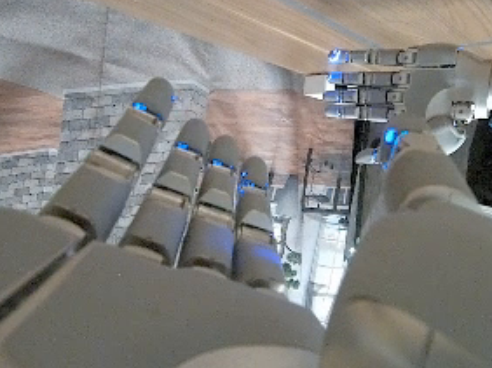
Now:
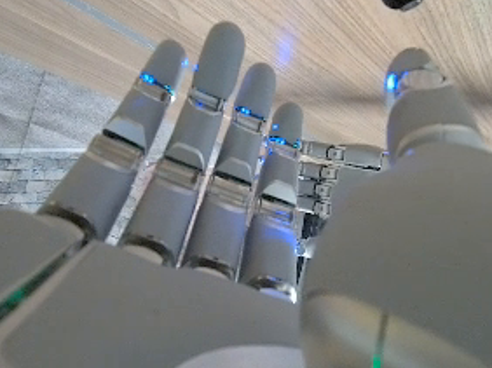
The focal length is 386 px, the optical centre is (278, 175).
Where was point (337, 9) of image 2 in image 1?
out of view
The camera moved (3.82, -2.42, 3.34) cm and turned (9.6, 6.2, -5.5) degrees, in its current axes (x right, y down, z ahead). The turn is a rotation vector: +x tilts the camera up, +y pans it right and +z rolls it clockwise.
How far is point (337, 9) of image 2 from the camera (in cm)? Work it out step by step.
Match in image 1: out of view, so can't triangulate
Depth ≈ 30.3 cm
